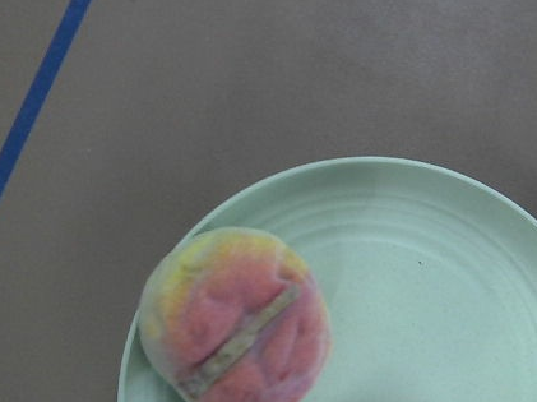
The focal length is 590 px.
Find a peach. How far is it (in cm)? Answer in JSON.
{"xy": [232, 314], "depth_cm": 22.9}
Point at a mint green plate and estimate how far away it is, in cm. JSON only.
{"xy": [467, 388], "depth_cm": 29.7}
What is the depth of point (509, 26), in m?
0.31
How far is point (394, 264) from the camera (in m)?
0.30
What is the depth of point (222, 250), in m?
0.24
